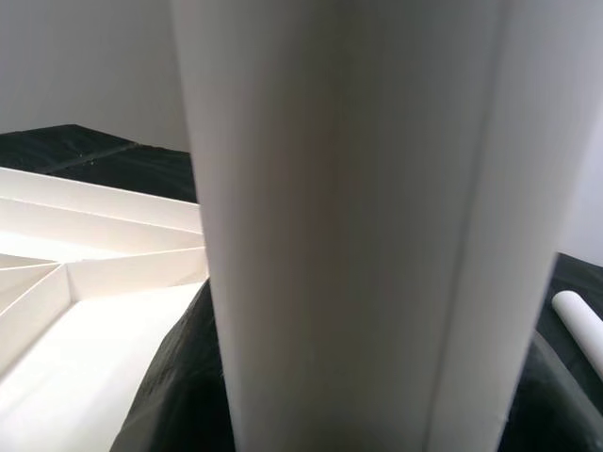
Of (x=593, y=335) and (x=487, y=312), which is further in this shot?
(x=593, y=335)

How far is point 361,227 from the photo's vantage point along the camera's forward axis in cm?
4.6

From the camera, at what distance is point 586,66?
4.4 centimetres

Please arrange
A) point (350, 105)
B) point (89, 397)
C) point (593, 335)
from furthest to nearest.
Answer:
point (593, 335) → point (89, 397) → point (350, 105)

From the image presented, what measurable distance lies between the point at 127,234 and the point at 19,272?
0.082m

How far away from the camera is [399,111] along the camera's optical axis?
0.041 m

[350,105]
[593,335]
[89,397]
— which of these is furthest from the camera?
[593,335]

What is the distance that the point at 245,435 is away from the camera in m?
0.064

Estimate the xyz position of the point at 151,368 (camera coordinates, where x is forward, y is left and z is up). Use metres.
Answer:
(0.062, 0.024, -0.025)

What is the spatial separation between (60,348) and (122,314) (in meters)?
0.040

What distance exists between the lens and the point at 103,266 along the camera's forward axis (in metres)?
0.269

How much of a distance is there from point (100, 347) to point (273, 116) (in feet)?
0.763

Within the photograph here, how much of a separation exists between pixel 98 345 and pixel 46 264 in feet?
0.245

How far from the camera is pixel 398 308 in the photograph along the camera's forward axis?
5.0 cm

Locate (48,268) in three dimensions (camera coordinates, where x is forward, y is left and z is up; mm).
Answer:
(255, 169, -33)

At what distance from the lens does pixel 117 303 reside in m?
0.261

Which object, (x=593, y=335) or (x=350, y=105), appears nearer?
(x=350, y=105)

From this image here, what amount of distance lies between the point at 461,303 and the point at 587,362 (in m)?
0.332

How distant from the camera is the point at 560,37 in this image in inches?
1.60

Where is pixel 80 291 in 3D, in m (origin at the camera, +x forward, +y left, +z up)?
(0.258, 0.149, -0.049)

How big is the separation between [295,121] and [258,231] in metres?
0.015

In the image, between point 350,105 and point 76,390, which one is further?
point 76,390

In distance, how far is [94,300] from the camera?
0.852 feet
